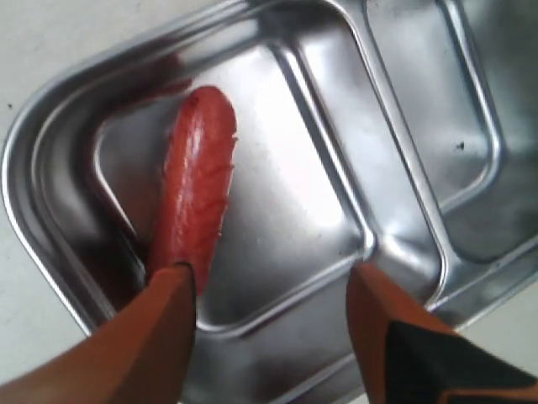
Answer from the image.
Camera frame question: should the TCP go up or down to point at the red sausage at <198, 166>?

Up.

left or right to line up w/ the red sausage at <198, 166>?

Left.

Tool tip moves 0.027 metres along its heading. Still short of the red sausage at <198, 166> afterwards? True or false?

True.

